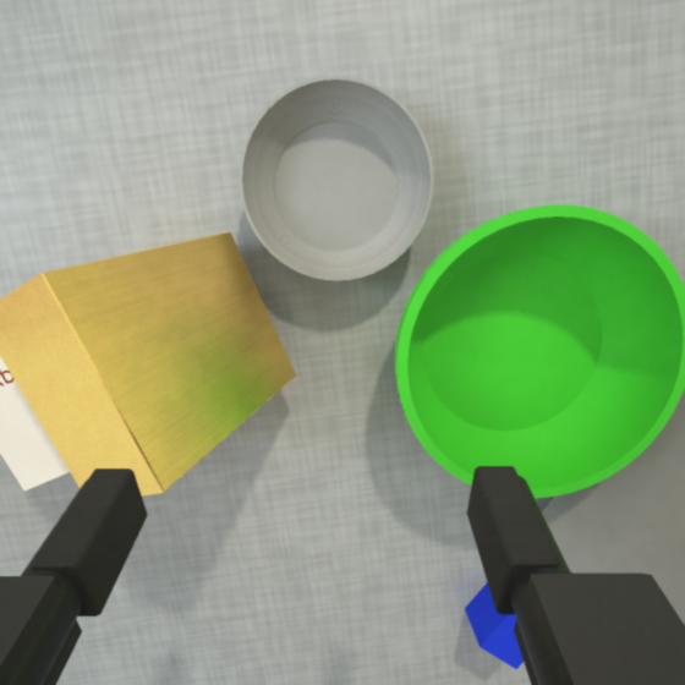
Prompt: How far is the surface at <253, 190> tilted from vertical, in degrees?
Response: 36

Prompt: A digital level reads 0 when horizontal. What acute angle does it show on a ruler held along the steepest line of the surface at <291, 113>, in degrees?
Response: 51

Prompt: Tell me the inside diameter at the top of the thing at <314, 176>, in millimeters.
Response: 85

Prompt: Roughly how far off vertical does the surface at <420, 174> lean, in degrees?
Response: 35

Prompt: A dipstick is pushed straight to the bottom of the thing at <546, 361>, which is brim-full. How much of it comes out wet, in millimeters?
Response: 36

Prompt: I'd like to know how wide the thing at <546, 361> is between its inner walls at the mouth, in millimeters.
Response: 125

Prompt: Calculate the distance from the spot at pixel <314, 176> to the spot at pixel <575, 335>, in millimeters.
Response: 157

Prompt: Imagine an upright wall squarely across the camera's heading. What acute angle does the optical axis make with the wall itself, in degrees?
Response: 11

